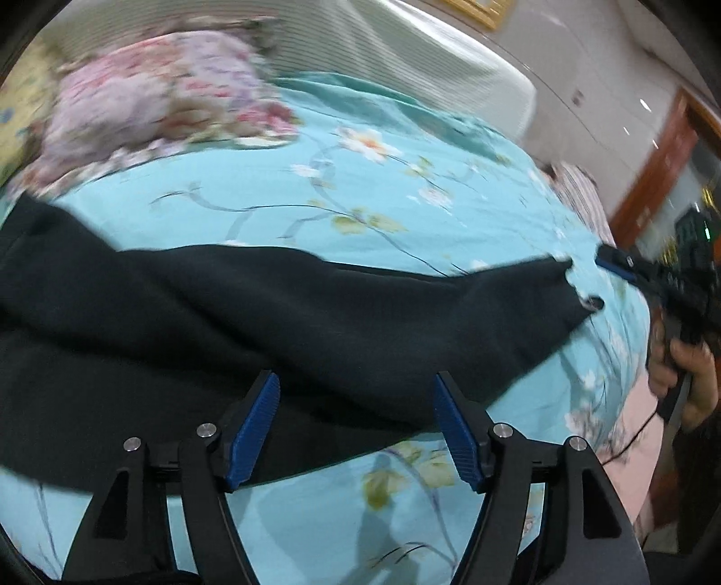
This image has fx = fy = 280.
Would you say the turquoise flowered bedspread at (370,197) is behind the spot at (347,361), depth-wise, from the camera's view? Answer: yes
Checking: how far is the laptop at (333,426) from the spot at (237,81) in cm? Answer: laptop not visible
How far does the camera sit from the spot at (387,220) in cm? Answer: 29.5 centimetres
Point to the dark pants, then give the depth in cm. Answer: (280,315), 14.4 centimetres
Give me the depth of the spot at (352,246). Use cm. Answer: 25.3 centimetres
